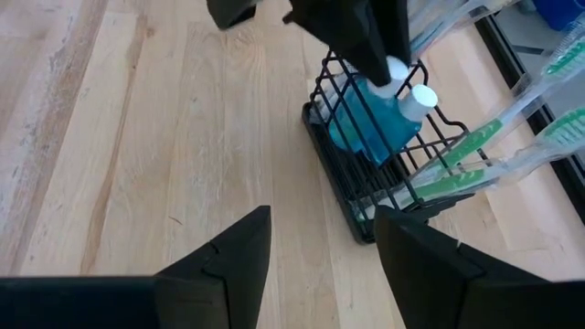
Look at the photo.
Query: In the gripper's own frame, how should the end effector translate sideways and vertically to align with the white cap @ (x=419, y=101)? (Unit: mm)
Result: right 84 mm; up 23 mm
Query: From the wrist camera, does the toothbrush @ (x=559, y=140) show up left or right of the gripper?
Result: right
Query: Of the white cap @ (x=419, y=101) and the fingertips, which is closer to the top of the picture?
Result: the white cap @ (x=419, y=101)
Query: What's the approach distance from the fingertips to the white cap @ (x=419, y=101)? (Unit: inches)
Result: 5.1 in
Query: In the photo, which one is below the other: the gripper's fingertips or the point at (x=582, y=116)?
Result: the gripper's fingertips
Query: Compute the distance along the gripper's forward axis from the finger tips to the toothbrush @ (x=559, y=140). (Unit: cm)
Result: 3.4 cm
